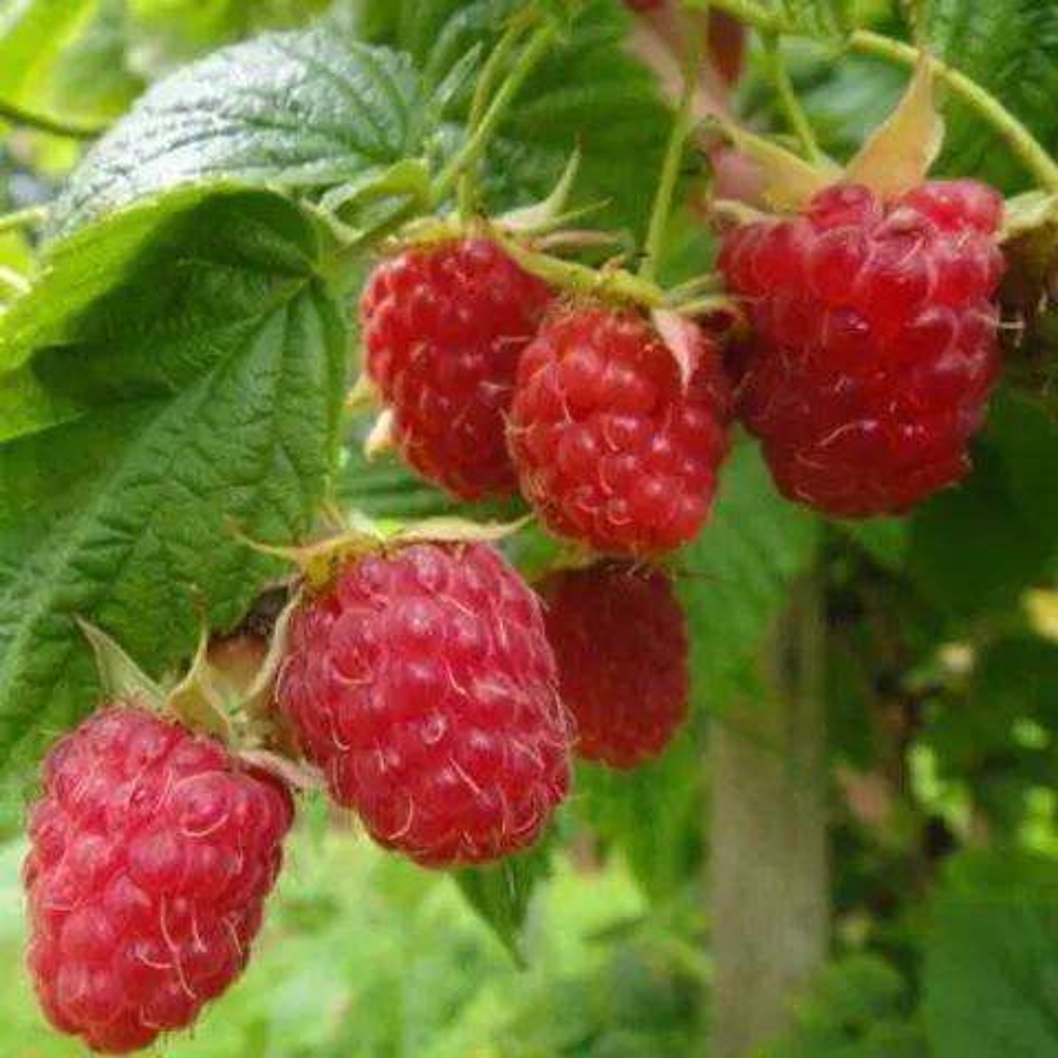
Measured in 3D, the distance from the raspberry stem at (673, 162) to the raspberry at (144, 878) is 2.6in.
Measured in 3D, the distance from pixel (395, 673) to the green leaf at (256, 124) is 1.8in.
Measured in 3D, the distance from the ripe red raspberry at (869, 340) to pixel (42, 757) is 2.6in.
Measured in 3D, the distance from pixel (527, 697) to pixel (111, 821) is 1.2in.
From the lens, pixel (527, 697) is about 9.3in away.
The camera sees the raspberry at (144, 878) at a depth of 9.1in.
